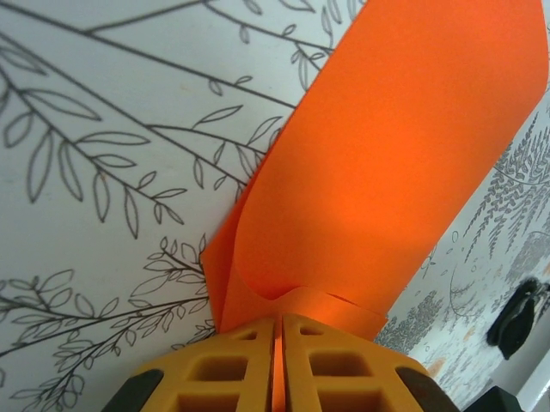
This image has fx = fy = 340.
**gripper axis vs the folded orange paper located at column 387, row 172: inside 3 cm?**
No.

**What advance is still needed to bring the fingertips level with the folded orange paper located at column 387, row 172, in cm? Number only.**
2.0

